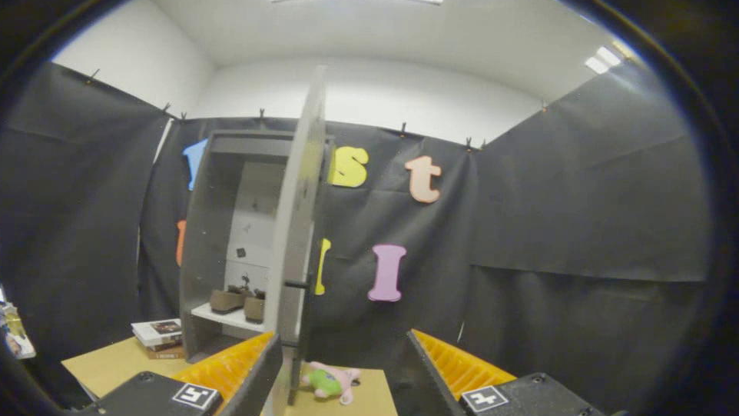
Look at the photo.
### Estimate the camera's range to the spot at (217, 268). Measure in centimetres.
77.9 centimeters

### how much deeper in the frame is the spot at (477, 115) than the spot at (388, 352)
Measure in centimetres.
47.2 centimeters

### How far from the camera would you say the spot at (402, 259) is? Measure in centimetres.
115.0 centimeters

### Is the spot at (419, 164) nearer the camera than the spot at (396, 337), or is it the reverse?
The spot at (396, 337)

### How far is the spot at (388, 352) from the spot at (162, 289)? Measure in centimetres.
128.0 centimeters

